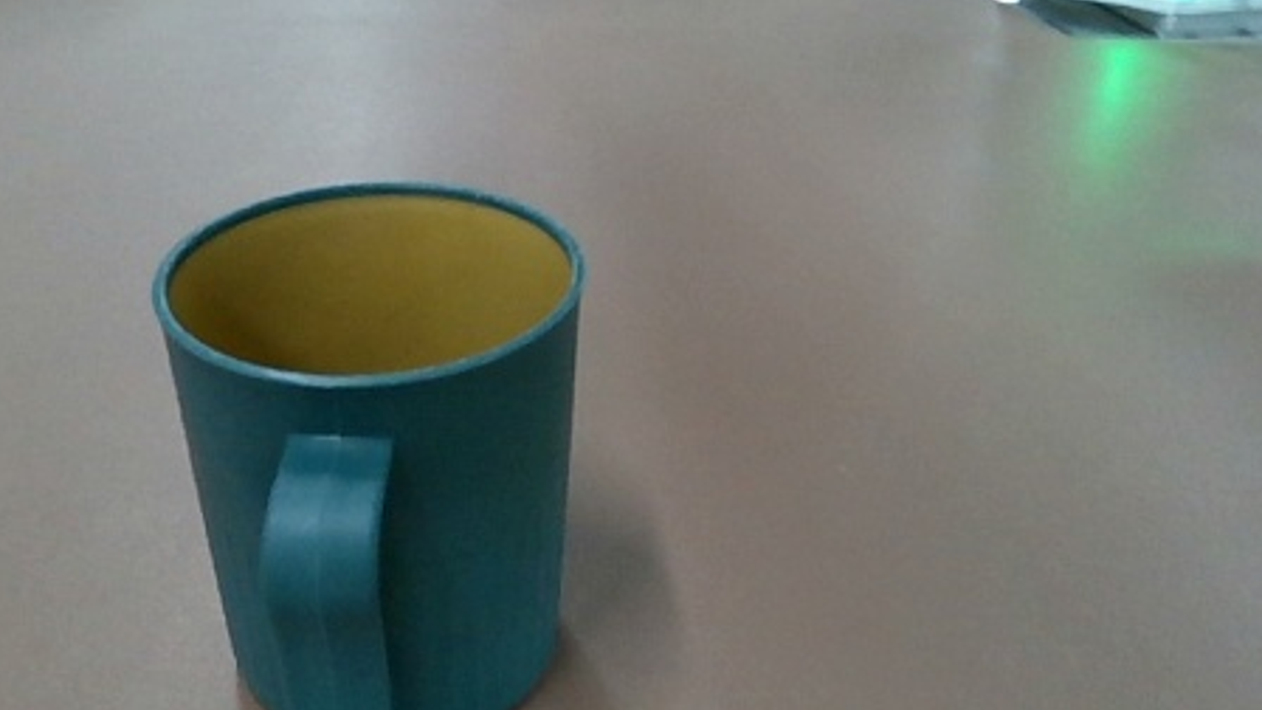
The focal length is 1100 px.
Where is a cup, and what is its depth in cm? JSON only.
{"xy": [367, 339], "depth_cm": 25.1}
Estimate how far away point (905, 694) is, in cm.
23.8
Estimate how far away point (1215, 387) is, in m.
0.344
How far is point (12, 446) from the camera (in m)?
0.315
